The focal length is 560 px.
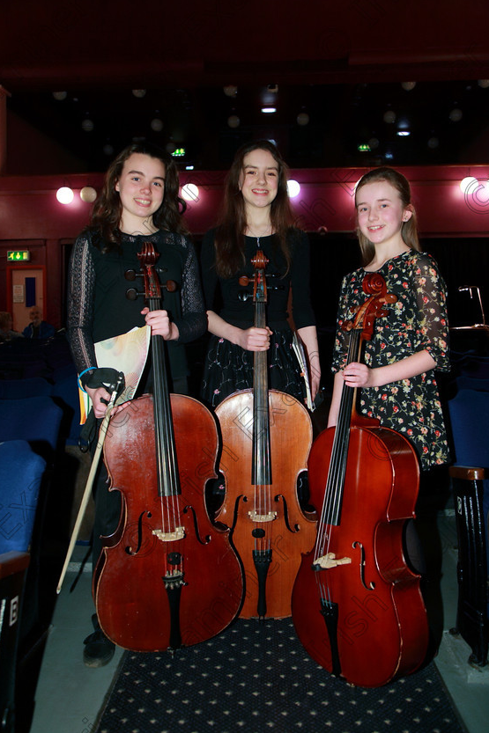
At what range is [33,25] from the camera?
20.8 feet

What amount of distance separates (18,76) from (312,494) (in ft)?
22.5

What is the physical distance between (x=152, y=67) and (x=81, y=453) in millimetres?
5355

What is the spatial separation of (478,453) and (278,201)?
111cm

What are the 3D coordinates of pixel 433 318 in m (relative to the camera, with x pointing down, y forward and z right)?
(-0.14, 1.61, 0.55)

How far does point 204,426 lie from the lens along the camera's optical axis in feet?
5.35

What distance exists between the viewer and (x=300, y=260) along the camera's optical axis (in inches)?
79.8

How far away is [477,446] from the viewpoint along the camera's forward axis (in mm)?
1853

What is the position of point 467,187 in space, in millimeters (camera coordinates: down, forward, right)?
(-2884, 8997, 3595)

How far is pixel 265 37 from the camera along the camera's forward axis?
614 cm

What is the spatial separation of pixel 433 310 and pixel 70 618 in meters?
1.65

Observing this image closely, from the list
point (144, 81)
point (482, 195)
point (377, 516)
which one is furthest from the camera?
point (482, 195)

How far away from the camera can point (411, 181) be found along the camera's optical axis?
896 cm

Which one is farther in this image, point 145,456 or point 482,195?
point 482,195

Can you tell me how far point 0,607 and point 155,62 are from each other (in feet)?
21.7

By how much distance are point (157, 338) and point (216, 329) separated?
0.37 metres

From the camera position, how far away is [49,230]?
9.68 m

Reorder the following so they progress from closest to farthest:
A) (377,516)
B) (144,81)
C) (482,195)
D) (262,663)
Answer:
(377,516)
(262,663)
(144,81)
(482,195)

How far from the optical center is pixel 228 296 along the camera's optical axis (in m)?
2.00

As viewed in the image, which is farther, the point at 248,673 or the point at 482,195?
the point at 482,195

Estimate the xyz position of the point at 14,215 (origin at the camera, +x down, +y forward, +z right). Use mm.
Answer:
(-2629, 9671, -3989)

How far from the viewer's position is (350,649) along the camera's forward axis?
57.2 inches
